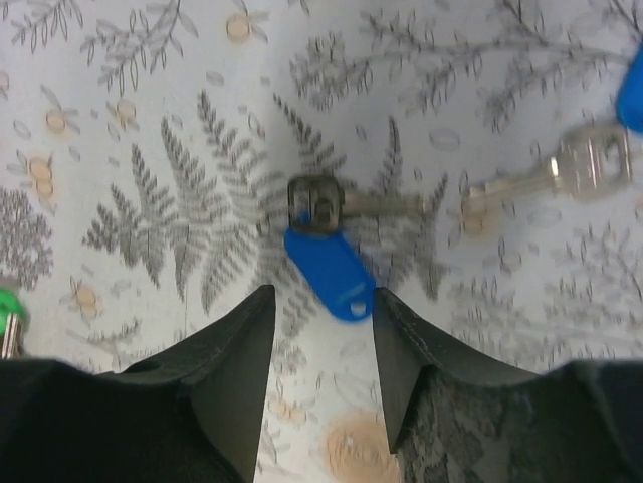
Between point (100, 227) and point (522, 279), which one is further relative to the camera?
point (100, 227)

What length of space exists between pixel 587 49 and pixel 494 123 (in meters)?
0.033

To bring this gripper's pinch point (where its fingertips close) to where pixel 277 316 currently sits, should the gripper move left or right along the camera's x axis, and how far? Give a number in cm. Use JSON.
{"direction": "left", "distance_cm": 2.0}

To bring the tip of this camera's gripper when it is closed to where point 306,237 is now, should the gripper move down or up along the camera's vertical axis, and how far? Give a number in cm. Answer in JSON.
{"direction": "up", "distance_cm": 2.2}

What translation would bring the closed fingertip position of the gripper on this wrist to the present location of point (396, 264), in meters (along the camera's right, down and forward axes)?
(0.028, -0.012, 0.004)

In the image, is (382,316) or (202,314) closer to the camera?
(382,316)

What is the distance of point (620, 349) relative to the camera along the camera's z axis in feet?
0.484

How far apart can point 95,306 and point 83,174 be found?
0.206 feet

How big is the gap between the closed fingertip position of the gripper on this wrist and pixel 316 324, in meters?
0.024

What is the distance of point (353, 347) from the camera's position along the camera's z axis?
16.8cm

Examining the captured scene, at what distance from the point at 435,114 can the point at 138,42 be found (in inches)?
4.45

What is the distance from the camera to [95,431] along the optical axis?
4.1cm

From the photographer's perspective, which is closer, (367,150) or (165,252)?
(367,150)

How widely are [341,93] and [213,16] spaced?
0.053 metres

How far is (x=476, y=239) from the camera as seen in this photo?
145mm

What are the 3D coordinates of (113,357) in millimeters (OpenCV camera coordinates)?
(-106, 56, 194)

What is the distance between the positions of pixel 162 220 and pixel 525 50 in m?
0.149

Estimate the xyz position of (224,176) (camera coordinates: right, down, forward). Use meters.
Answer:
(-0.040, -0.027, 0.155)

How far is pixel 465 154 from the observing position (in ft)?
0.450

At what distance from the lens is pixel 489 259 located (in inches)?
5.77

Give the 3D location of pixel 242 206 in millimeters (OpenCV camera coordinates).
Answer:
(-33, -16, 158)

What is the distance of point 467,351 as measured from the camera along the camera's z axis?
0.283 feet

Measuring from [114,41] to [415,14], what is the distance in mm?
111

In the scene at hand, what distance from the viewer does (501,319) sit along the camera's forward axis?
15.2cm

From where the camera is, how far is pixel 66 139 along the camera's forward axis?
6.42 inches

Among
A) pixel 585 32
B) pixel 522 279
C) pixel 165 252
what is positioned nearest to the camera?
pixel 585 32

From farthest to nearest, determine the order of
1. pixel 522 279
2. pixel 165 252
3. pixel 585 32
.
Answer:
pixel 165 252 → pixel 522 279 → pixel 585 32
